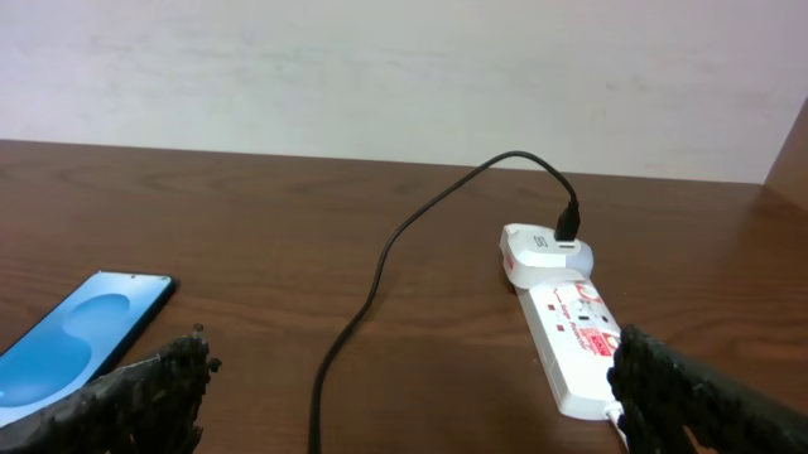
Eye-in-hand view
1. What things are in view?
Phone-like object, black cable, white adapter, power strip, wooden table, gripper fingers.
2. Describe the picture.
A black cable runs across a brown wooden surface to a white adapter on a power strip, with a flat blue-faced object at the left and dark gripper fingers at the bottom corners.
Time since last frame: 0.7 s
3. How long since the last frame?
0.7 s
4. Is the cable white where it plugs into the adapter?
No, it's black there.
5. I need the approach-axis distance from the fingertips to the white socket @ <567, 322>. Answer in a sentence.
Along where the gripper points, the separation between its tips and the white socket @ <567, 322> is 0.176 meters.
